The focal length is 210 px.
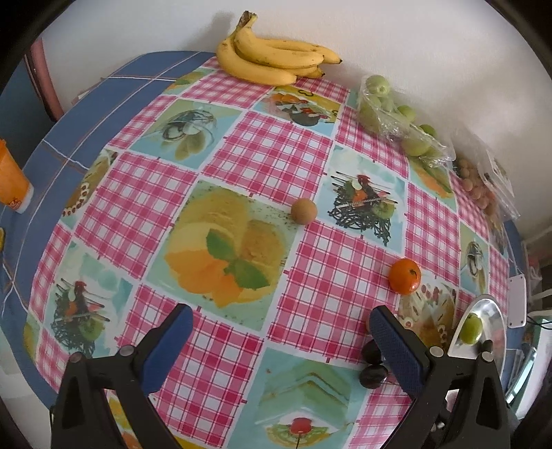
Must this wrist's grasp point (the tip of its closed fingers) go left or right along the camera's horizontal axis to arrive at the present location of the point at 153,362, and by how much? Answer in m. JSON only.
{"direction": "left", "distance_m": 0.049}

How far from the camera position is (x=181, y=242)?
0.186 m

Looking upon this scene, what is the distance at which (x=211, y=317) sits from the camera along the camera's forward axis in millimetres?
169

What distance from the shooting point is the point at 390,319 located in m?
0.090

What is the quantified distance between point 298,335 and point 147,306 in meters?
0.139

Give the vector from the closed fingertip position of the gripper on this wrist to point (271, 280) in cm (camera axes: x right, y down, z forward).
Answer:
(-0.7, -0.1, 5.9)

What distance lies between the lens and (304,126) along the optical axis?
0.261 metres

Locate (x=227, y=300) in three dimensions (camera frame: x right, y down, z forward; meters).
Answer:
(-0.045, 0.050, 0.176)

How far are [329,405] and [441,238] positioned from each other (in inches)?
10.43

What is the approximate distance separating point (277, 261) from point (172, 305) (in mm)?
105

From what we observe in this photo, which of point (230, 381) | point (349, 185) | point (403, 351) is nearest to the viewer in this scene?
point (403, 351)

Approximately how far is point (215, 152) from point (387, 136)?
0.255 metres

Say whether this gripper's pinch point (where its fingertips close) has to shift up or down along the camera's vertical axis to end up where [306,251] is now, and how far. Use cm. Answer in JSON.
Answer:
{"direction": "up", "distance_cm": 2.6}

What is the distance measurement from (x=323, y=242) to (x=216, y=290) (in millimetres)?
112

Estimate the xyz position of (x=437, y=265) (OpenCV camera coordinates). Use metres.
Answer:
(0.213, 0.030, 0.229)

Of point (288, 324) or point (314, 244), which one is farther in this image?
point (314, 244)

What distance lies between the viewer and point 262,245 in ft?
0.651

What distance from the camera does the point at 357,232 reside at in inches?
8.69

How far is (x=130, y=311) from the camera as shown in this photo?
0.505 ft

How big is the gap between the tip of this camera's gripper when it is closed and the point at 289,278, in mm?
63

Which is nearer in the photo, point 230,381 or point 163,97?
point 230,381

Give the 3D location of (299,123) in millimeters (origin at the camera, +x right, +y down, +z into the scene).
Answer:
(28, -167, 261)

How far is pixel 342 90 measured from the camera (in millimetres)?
329

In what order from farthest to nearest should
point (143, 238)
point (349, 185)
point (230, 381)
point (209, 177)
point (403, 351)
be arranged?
point (349, 185), point (209, 177), point (143, 238), point (230, 381), point (403, 351)

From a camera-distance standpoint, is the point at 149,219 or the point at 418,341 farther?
the point at 149,219

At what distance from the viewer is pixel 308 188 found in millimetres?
228

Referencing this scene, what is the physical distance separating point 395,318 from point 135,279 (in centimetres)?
20.8
